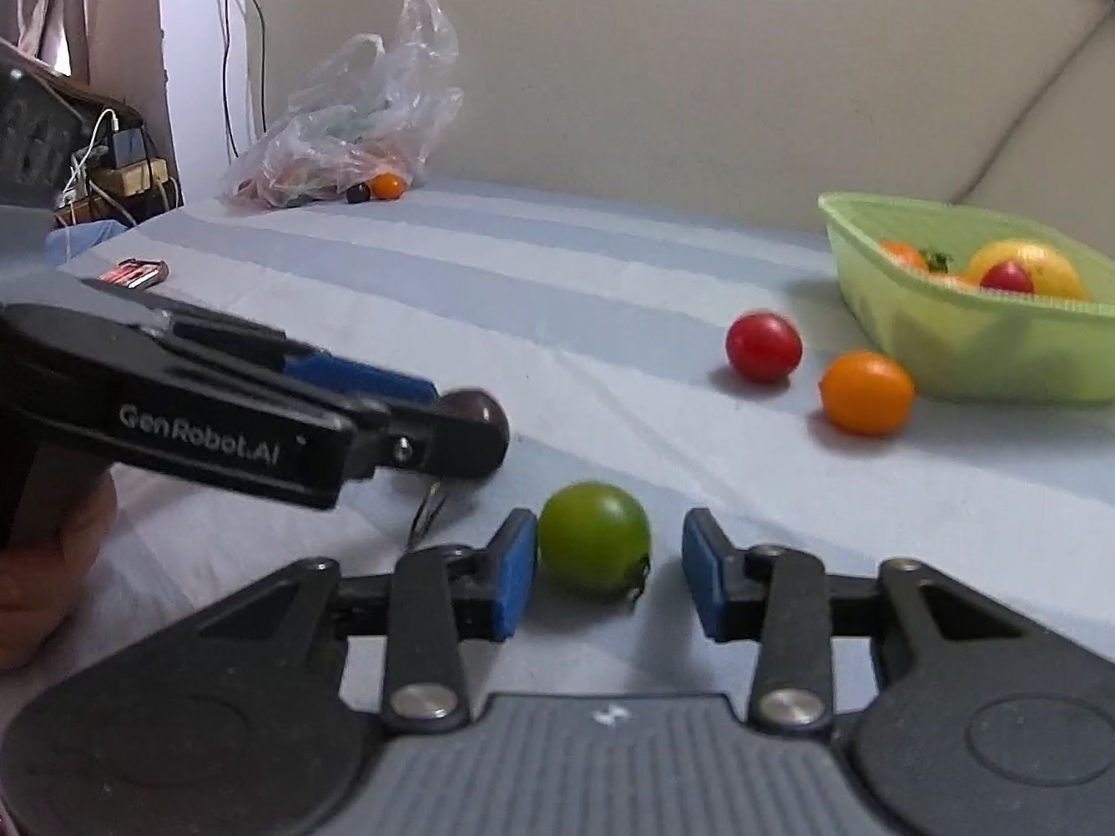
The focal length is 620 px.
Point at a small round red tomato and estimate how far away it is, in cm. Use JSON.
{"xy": [763, 347], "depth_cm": 23.3}
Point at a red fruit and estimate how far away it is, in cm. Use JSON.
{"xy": [1008, 275], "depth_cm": 20.2}
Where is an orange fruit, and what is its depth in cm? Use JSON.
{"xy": [865, 388], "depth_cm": 20.1}
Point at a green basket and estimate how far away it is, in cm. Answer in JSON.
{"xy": [962, 343], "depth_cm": 20.9}
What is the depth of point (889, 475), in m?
0.192
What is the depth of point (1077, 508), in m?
0.167
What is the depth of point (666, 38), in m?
0.476
